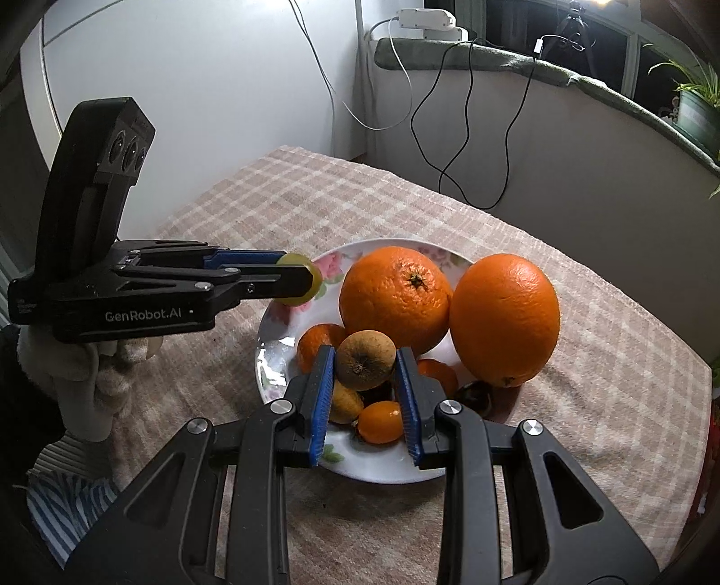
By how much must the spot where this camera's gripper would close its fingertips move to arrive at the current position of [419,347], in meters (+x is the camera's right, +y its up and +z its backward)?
(0.031, 0.001, -0.023)

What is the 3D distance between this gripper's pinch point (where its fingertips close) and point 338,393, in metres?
0.031

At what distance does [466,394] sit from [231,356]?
172 millimetres

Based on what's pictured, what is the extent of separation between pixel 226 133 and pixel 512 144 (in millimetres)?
526

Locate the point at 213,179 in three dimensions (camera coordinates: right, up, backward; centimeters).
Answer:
(-26.2, 18.7, -41.7)

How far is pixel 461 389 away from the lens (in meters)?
0.138

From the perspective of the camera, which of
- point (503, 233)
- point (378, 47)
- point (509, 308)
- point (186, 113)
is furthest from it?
point (378, 47)

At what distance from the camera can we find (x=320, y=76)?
0.460 meters

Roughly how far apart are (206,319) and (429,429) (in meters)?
0.088

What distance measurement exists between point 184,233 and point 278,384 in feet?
0.899

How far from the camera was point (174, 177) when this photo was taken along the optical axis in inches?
13.94

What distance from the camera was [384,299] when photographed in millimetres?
146

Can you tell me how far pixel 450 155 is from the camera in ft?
1.723

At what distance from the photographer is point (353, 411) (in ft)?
0.465

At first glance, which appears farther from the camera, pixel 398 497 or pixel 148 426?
pixel 148 426

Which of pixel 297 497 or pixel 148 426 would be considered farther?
pixel 148 426

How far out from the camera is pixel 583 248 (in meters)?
0.443

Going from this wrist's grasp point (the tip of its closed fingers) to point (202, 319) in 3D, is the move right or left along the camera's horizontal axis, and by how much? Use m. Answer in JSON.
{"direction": "left", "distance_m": 0.063}

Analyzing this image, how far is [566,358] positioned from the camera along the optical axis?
0.175 metres

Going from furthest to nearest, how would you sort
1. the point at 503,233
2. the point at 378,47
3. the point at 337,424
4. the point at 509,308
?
1. the point at 378,47
2. the point at 503,233
3. the point at 337,424
4. the point at 509,308

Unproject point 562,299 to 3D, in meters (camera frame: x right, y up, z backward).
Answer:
(0.189, -0.014, -0.212)

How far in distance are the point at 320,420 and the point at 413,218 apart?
10.03 inches

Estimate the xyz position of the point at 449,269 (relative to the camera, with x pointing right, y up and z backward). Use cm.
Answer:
(6.9, 1.2, -21.0)

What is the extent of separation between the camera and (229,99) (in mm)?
354

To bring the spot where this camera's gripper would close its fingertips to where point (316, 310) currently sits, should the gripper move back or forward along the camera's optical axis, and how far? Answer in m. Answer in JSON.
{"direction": "forward", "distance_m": 0.075}

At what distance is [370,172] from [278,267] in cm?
27.3

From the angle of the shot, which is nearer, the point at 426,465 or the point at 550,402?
the point at 426,465
